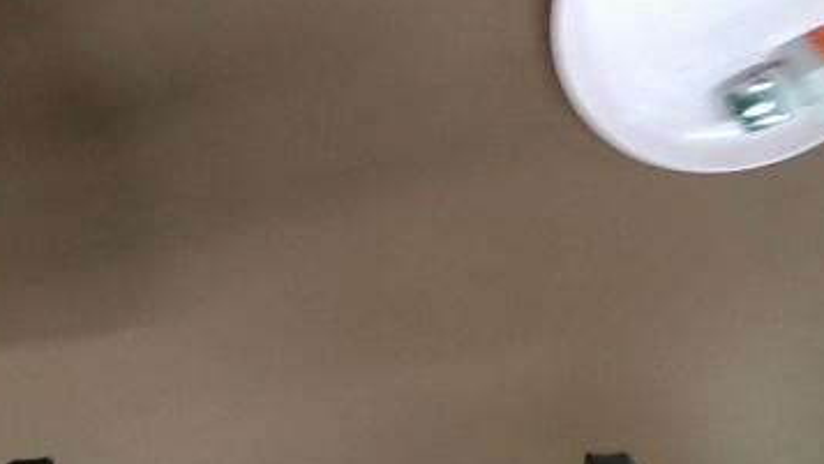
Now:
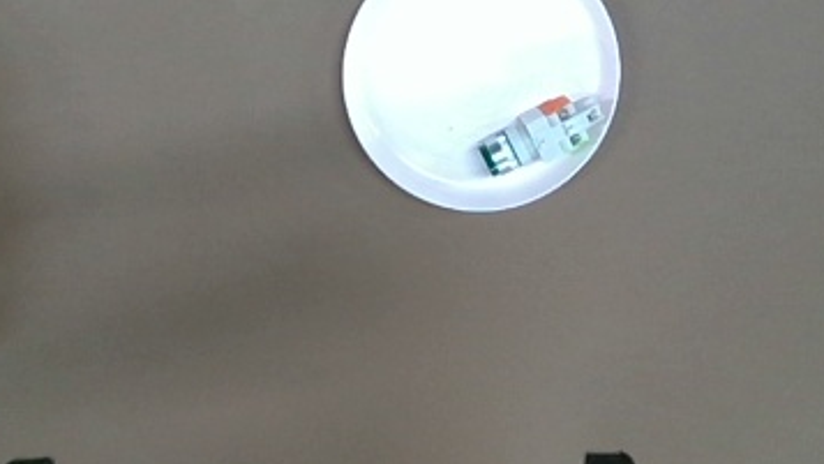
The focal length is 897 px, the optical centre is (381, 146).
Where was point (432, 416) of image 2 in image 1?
[640, 374]
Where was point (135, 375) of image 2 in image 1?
[297, 352]
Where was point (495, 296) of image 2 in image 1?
[725, 253]
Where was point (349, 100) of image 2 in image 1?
[558, 43]
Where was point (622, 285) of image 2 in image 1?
out of view
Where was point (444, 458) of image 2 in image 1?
[650, 411]
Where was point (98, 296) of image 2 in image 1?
[247, 277]
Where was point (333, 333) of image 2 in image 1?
[529, 300]
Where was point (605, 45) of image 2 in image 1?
out of view
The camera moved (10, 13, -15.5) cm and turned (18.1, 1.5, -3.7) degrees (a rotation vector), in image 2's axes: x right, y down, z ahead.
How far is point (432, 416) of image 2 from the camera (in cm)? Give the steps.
Match in image 1: (640, 374)
Lens distortion: small
Corrected for the turn = (640, 374) rotated by (-18.1, -1.5, 3.7) degrees = (624, 730)
Disparity in y = 730 - 416 = 314 px
Pixels from centre = 730 - 146 = 584 px
Depth = (focal length * move down - pixels from centre * move ahead) / disparity = (897 * 13 - 584 * (-15.5)) / 314 = (11661 - (-9052)) / 314 = 20713 / 314 = 66.0 cm
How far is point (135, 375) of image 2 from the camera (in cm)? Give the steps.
Match in image 1: (297, 352)
Lens distortion: small
Corrected for the turn = (297, 352) rotated by (-18.1, -1.5, 3.7) degrees = (235, 679)
Disparity in y = 679 - 375 = 304 px
Pixels from centre = 679 - 146 = 533 px
Depth = (focal length * move down - pixels from centre * move ahead) / disparity = (897 * 13 - 533 * (-15.5)) / 304 = (11661 - (-8261.5)) / 304 = 19922.5 / 304 = 65.5 cm
